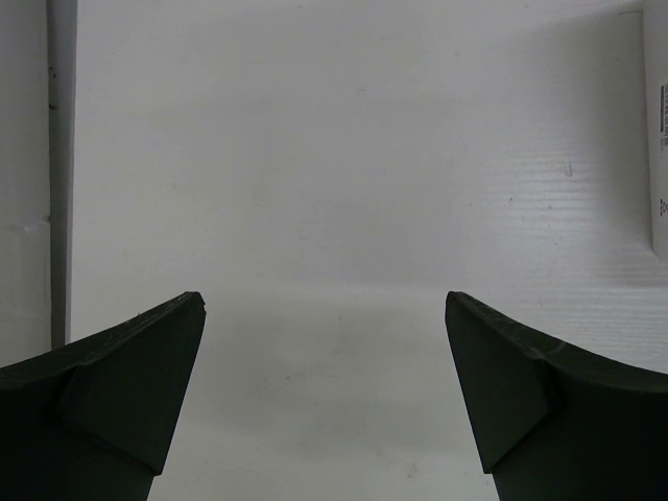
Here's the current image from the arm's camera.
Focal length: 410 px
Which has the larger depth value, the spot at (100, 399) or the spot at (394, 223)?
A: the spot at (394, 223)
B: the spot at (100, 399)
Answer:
A
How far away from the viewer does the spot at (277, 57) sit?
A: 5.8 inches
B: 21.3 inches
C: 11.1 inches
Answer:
C
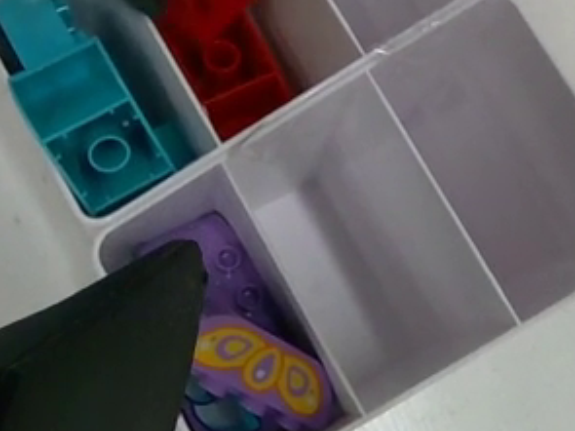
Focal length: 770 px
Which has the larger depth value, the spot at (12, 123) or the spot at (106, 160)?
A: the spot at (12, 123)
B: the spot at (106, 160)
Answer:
A
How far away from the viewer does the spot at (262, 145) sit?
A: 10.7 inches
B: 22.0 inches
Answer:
A
